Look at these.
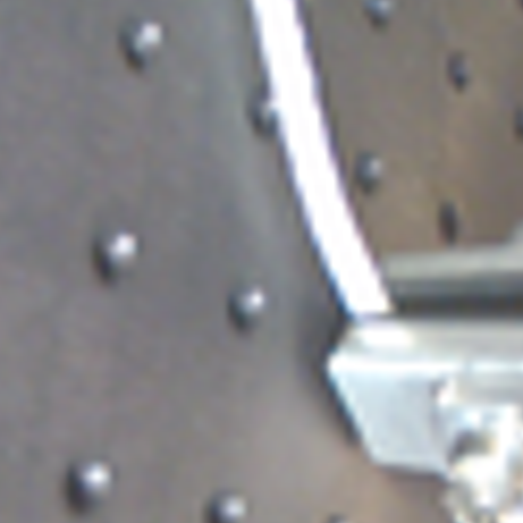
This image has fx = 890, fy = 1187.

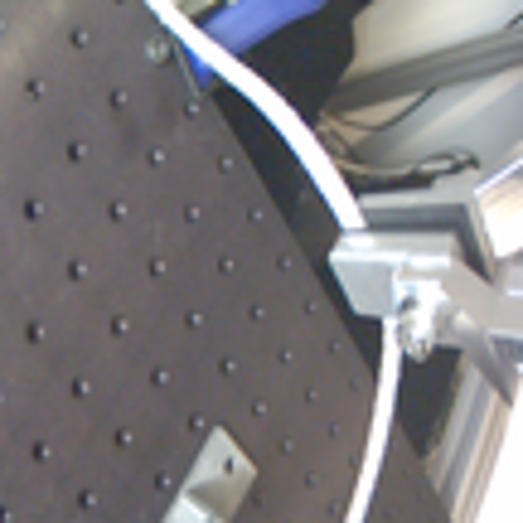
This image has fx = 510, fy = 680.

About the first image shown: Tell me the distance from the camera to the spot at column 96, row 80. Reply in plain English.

The camera is 12.4 cm from the spot at column 96, row 80.

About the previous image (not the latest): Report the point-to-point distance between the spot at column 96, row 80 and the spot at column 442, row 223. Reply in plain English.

Roughly 8.2 cm in a straight line.

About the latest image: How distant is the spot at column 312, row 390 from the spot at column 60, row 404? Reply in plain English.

About 13.4 cm apart.

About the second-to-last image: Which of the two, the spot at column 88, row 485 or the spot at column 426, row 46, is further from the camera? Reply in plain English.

The spot at column 426, row 46 lies farther out.

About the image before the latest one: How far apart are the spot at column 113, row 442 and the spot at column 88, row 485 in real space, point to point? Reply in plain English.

I get 0.6 cm.

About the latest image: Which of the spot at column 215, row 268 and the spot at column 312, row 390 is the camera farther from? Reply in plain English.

The spot at column 312, row 390 is more distant.

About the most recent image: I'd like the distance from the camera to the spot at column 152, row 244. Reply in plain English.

20.9 cm.

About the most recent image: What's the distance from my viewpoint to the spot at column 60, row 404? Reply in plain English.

18.3 cm.

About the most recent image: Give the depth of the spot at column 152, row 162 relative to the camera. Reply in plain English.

Estimated at 21.0 cm.

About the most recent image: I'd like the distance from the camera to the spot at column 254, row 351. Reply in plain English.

24.1 cm or so.

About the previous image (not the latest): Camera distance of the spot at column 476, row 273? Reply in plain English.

Maybe 13.4 cm.

